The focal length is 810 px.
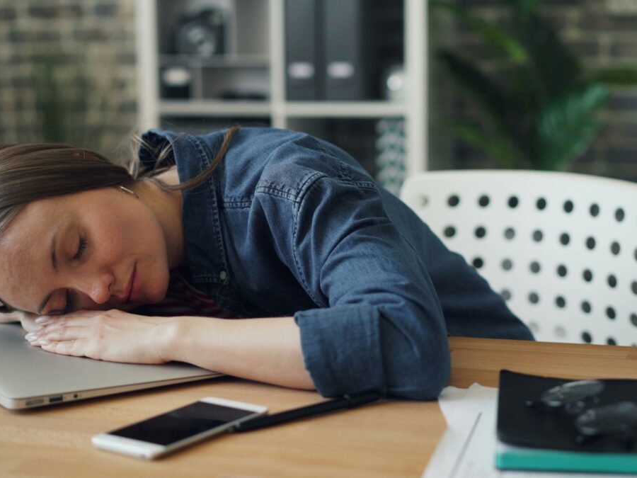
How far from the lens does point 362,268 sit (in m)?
0.90

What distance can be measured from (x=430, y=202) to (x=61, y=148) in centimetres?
76

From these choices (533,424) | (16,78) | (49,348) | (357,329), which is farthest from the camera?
(16,78)

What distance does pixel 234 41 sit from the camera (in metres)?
2.94

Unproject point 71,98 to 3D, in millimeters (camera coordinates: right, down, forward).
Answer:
(-986, -561, 3262)

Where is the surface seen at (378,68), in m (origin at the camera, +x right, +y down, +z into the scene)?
(0.21, -0.59, 2.81)

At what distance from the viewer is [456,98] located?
2.94m

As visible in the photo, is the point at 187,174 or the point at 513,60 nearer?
the point at 187,174

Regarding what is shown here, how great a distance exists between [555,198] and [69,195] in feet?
2.89

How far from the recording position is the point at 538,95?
2499mm

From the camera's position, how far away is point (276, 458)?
2.27 feet

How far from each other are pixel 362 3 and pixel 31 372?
1908mm

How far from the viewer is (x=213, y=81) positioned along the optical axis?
2945 millimetres

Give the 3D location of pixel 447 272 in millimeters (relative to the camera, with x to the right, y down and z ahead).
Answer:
(201, 53, 1259)

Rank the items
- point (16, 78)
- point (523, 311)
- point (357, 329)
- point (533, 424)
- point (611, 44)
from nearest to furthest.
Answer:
point (533, 424), point (357, 329), point (523, 311), point (611, 44), point (16, 78)

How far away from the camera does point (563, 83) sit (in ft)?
8.07

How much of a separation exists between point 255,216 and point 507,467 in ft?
1.68

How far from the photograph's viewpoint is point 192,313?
1.19m

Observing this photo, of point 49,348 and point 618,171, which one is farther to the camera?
point 618,171

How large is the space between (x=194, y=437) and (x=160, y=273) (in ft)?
1.30

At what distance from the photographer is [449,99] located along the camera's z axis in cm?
290

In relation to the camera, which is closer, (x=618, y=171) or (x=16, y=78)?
(x=618, y=171)

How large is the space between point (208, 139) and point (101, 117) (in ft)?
7.58
